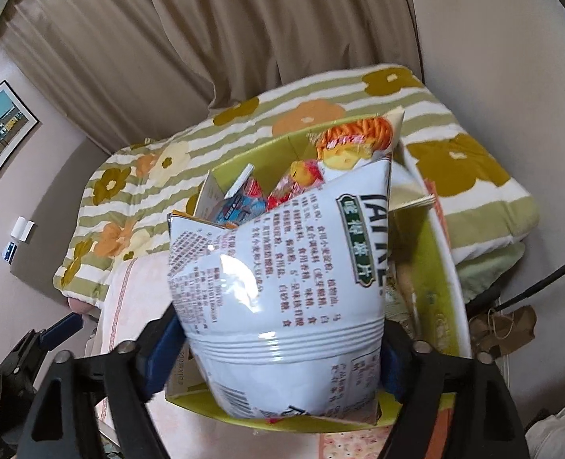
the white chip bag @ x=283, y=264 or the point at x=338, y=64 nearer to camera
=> white chip bag @ x=283, y=264
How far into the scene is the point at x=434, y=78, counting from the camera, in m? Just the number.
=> 0.837
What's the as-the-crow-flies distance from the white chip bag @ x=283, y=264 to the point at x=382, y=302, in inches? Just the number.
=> 1.4
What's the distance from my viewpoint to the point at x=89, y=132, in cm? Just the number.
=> 123.1
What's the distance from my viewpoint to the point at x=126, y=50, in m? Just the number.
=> 0.891
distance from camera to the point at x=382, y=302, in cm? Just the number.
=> 7.2
